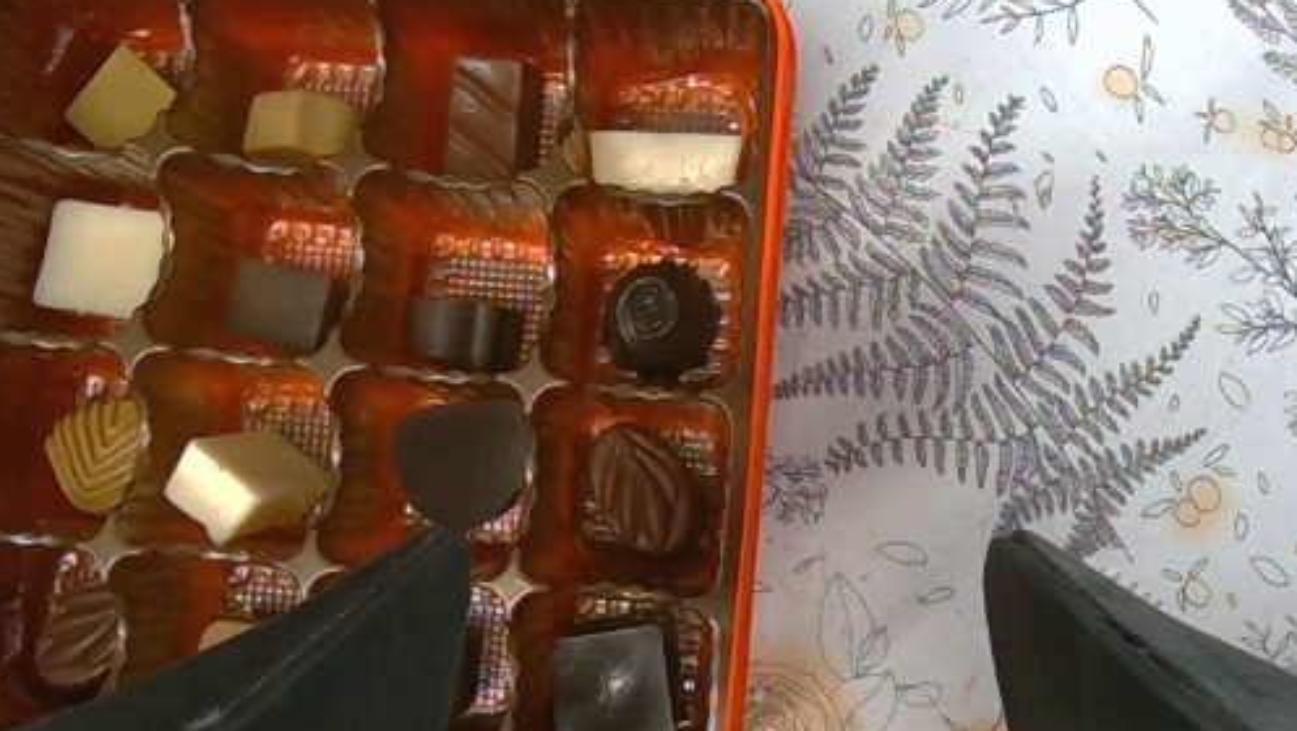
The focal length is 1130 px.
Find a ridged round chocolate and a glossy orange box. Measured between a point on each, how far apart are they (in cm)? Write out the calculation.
Ridged round chocolate: at (661, 311), depth ≈ 26.6 cm
Glossy orange box: at (254, 6), depth ≈ 25.8 cm
Gap in the image plane ≈ 11.6 cm
Depth gap = 26.6 - 25.8 = 0.8 cm
Total distance = √(gap in the image plane² + depth gap²) = √(11.6² + 0.8²) = 11.6 cm
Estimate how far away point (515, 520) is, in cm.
26.7
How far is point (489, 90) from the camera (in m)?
0.270
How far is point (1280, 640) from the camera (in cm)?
27.8
